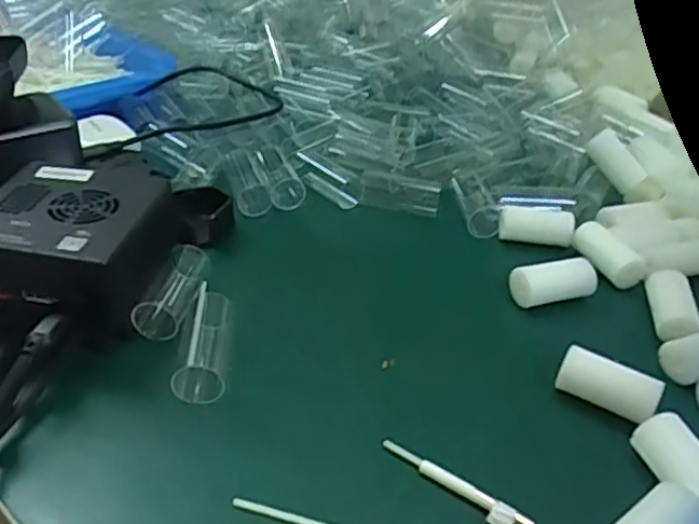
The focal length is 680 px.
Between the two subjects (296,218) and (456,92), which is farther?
(456,92)

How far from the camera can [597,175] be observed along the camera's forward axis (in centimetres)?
44.7

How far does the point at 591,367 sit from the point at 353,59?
0.425m

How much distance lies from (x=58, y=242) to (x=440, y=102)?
0.393 m

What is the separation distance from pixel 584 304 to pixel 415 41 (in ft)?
1.112

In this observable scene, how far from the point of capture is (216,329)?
12.20 inches

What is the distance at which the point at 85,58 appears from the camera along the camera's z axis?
570 mm

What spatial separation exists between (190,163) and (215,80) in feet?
0.464

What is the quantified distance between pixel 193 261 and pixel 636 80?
373 millimetres

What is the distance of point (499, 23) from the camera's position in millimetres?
600

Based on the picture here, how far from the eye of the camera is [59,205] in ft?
0.995

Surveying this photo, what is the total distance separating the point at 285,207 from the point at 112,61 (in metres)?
0.225

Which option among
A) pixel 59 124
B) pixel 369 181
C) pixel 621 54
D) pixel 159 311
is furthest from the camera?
pixel 621 54

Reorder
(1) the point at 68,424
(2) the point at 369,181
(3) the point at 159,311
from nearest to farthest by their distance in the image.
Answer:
(1) the point at 68,424 → (3) the point at 159,311 → (2) the point at 369,181

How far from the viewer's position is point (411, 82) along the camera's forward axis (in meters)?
0.586

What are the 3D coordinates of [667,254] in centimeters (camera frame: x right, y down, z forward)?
(17.7, -0.4, 37.7)

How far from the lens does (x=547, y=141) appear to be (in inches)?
18.81

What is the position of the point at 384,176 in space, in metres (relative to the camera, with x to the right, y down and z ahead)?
(0.022, -0.055, 0.432)

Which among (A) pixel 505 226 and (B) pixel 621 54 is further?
(B) pixel 621 54

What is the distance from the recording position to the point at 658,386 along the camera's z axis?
283 mm

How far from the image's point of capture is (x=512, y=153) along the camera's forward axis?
1.564 ft

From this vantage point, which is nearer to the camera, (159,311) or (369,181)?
(159,311)

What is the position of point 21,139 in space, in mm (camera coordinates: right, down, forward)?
(-177, -66, 365)
